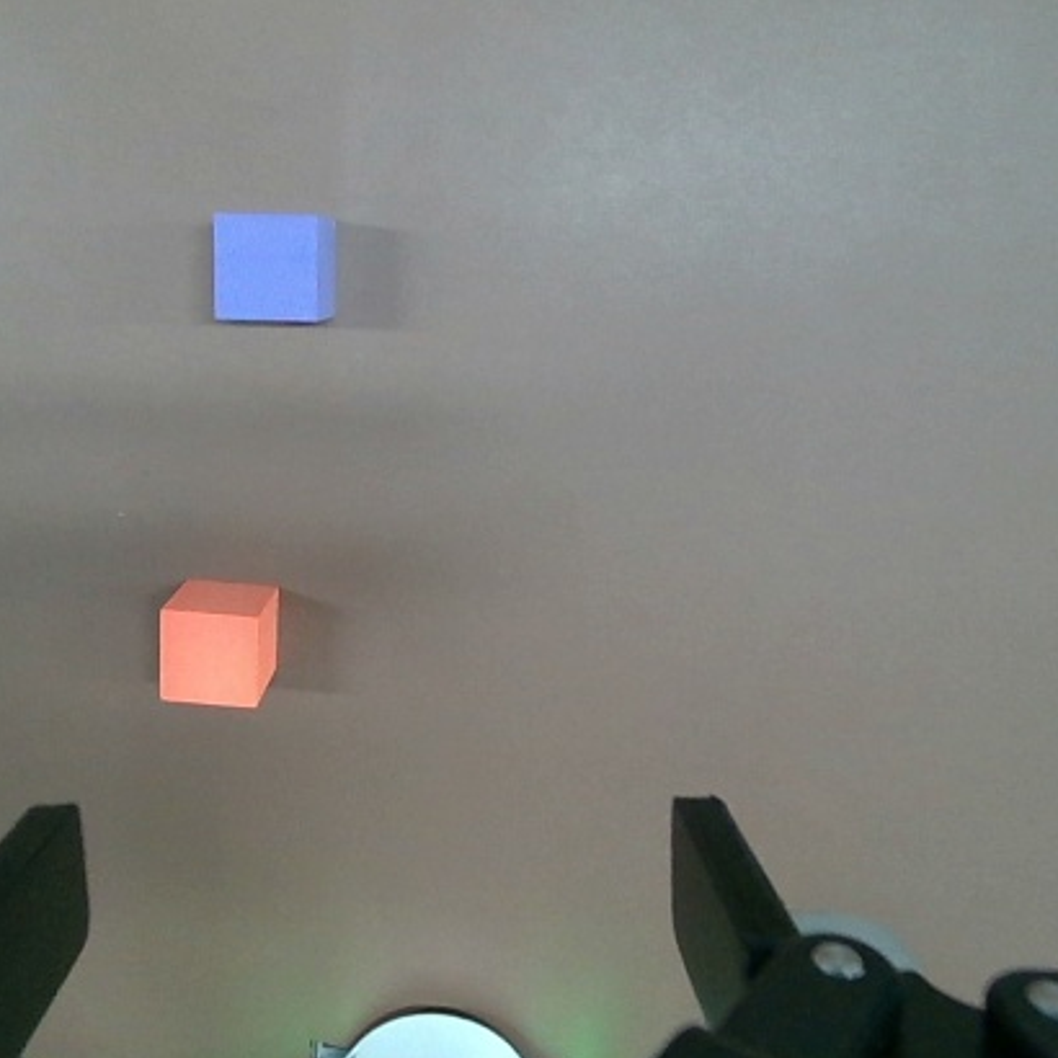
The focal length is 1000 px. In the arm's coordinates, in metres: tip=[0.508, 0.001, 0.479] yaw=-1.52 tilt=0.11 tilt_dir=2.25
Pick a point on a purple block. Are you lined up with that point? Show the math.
Purple block: pixel (272, 267)
Going straight down, the gripper lands at: (485, 413)
Error right in the picture ≈ -0.117 m
Error up in the picture ≈ 0.092 m
Picture right, in the arm's axes = (cos(yaw), sin(yaw)) = (cos(-1.52), sin(-1.52)) = (0.051, -0.999)
Picture up, in the arm's axes = (-sin(yaw), cos(yaw)) = (0.999, 0.051)
Move = error right × picture right + error up × picture up = -0.117 × (0.051, -0.999) + 0.092 × (0.999, 0.051) = (0.086, 0.122) m
Target = tip + move = (0.508, 0.001) + (0.086, 0.122) = (0.594, 0.123) m
Distance to move = √(0.086² + 0.122²) = 0.149 m
Lined up (within 0.02 m)? 0.149 ≥ 0.02, so no
